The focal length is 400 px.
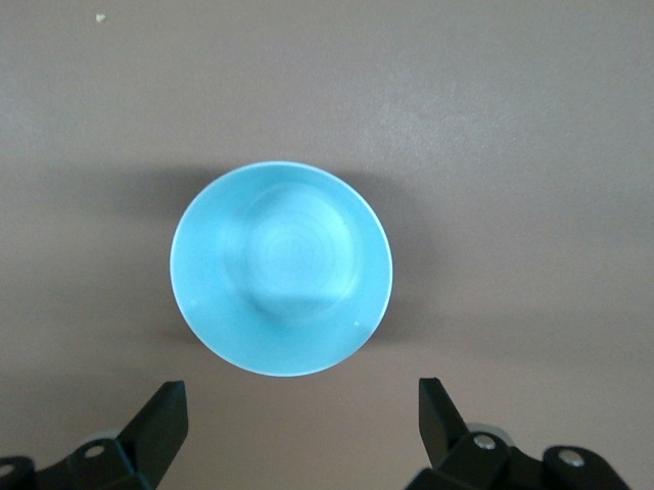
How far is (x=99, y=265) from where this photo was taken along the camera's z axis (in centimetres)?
25.9

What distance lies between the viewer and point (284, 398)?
27.6cm

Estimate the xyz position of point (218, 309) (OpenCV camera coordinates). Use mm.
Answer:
(-68, 39, 242)

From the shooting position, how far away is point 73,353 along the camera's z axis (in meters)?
0.273

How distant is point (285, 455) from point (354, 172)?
8.20 inches

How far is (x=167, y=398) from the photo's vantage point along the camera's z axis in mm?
135

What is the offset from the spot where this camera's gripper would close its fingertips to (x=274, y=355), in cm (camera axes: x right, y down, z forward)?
(-2.2, 0.5, 7.1)

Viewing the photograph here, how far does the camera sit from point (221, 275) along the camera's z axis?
0.253m

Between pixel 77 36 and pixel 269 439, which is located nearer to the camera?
pixel 77 36

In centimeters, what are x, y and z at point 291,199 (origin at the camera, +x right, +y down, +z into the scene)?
(-2.3, -2.9, 24.5)

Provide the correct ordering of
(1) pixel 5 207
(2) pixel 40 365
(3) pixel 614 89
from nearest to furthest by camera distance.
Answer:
(3) pixel 614 89 < (1) pixel 5 207 < (2) pixel 40 365

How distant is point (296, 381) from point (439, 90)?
20.9 cm

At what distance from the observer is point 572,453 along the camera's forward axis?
97 mm

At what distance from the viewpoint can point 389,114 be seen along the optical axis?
233 mm

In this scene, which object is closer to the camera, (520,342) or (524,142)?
(524,142)

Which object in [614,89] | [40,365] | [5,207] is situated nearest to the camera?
[614,89]

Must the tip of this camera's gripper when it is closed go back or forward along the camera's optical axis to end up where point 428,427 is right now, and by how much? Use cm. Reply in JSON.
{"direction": "back", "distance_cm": 2.8}

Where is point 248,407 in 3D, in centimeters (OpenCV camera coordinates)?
(-5.7, 11.4, 27.9)

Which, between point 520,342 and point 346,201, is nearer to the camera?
point 346,201

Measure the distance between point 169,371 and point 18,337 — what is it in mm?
106

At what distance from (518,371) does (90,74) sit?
0.330 metres

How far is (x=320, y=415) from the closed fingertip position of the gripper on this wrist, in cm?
12.9

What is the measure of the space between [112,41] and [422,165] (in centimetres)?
19.6

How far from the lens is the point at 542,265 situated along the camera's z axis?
0.819ft

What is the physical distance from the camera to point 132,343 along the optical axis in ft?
0.887

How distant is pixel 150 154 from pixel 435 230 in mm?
182

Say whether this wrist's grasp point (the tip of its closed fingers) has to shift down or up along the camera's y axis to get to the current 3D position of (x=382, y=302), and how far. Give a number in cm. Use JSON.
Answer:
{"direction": "up", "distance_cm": 2.9}
